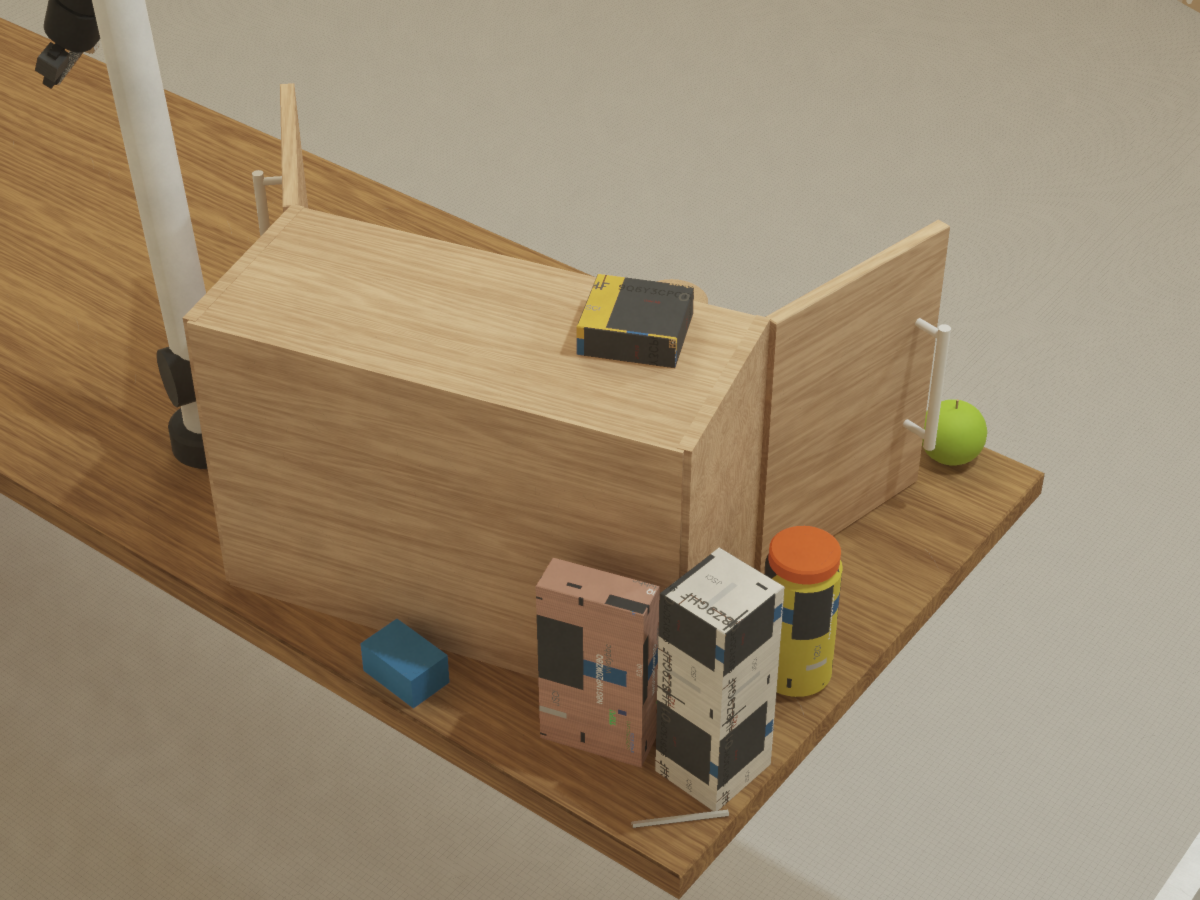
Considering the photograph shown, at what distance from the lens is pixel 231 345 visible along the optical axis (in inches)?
65.79

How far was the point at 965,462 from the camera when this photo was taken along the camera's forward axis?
77.77 inches

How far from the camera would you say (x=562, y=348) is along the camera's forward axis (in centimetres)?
164.7

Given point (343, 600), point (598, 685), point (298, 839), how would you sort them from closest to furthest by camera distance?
point (598, 685), point (343, 600), point (298, 839)

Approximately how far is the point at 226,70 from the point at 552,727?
9.306ft

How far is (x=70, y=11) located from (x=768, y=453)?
2.547 feet

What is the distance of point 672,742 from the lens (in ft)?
5.43

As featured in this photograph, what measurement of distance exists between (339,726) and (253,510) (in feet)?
3.65

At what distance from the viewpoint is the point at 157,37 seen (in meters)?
4.36

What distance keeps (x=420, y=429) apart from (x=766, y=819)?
4.090 feet

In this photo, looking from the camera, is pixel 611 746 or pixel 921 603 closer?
pixel 611 746

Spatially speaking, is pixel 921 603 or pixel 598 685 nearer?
pixel 598 685

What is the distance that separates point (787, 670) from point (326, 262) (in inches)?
20.66

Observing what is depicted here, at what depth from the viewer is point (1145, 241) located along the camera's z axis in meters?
3.76

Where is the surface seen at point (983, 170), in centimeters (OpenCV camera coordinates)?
(74.3, -54.1, 394.6)

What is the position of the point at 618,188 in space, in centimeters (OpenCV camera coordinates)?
(3.5, -50.1, 390.1)

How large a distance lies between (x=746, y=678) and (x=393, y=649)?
33.6 centimetres

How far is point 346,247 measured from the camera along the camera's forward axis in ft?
5.77

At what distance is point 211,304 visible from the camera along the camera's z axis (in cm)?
169.4

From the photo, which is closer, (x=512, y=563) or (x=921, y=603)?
(x=512, y=563)

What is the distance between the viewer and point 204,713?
112.94 inches

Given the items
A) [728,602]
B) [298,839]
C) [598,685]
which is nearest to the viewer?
[728,602]

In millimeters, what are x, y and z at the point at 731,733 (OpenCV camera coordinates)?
(104, 225, 1615)
